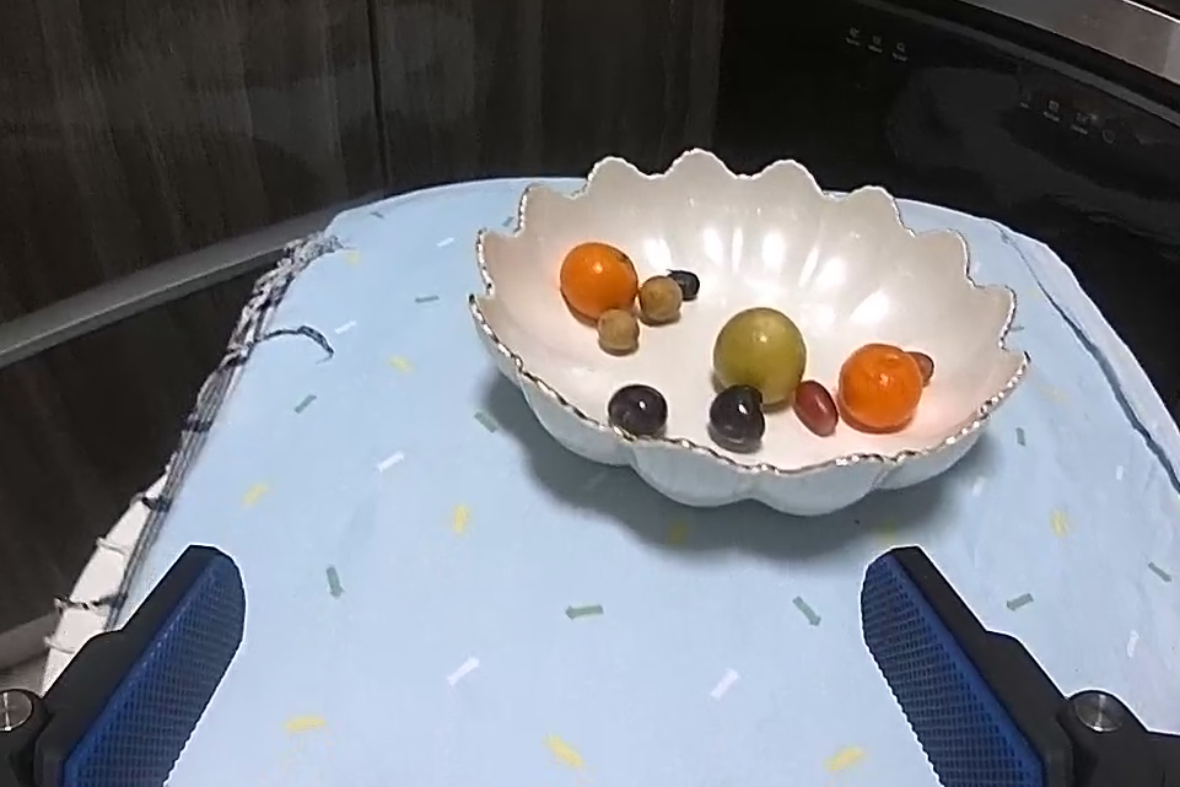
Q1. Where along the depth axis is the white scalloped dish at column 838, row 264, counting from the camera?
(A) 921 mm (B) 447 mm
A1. (B)

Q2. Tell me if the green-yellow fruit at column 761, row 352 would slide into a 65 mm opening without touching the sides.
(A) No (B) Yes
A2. (B)

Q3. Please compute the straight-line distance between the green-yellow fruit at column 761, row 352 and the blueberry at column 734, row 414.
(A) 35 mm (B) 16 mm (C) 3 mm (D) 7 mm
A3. (A)

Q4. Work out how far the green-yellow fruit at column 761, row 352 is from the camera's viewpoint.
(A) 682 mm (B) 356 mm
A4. (B)

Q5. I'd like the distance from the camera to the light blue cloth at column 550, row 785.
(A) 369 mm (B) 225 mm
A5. (B)

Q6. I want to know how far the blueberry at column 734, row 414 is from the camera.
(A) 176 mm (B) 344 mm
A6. (B)

